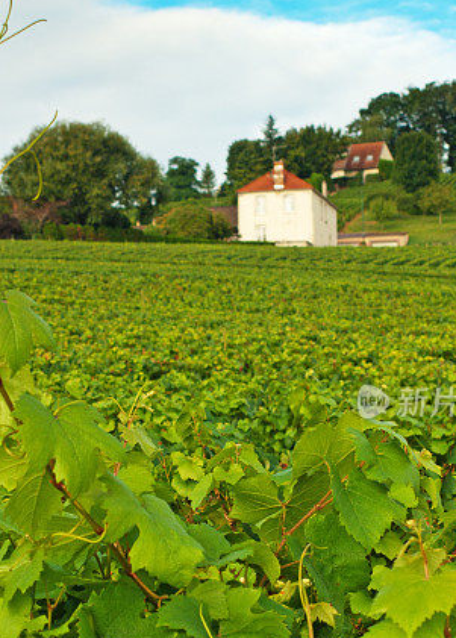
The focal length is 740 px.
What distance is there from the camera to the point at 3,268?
38.3 metres

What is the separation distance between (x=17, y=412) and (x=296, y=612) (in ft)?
2.80

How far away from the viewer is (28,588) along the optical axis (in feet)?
4.40

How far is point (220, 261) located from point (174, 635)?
50.8m

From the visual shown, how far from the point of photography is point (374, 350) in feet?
35.3

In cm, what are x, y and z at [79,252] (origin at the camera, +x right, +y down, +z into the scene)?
(-1015, -449, 5080)

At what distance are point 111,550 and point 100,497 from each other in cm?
16

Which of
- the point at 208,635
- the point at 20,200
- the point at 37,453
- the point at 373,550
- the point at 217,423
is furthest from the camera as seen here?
the point at 20,200

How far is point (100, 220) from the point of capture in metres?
74.3

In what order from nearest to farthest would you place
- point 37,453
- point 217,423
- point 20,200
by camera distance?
point 37,453
point 217,423
point 20,200

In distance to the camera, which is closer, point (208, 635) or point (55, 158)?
point (208, 635)

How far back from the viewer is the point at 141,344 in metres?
11.3

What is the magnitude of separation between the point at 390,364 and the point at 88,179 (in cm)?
6862

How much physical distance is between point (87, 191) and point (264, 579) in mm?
75371

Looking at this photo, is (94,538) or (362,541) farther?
(362,541)

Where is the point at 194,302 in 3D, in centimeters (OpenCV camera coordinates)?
(-112, -52, 2469)

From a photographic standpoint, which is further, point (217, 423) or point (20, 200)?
point (20, 200)

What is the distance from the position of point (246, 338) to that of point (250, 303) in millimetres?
12485

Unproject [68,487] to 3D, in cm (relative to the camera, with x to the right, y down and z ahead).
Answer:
(-25, 26, 112)

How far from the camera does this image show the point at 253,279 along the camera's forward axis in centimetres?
3714

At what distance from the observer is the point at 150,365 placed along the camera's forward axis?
31.5 ft

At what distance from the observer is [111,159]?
77385mm

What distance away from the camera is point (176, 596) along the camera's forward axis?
136 centimetres
